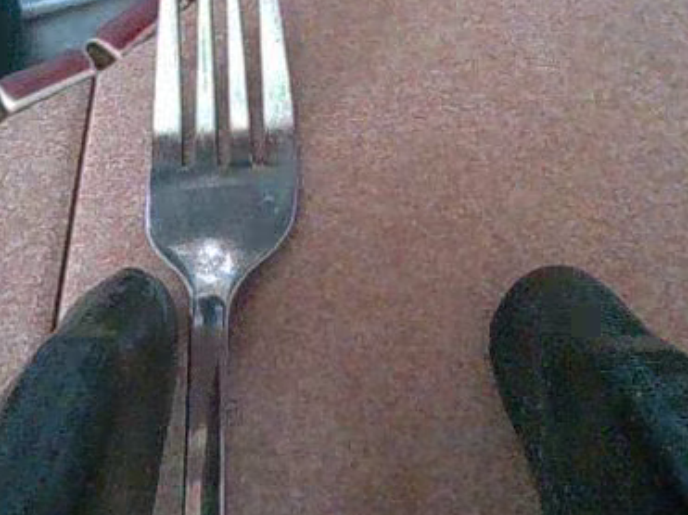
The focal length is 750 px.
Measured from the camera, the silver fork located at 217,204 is 11.2 cm away.
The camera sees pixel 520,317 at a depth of 10.2 cm.
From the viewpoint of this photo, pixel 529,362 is 9.7 cm away.
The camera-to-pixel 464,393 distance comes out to 10.3 cm.
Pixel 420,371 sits 10.4 cm from the camera.
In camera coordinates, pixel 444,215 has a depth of 11.6 cm.
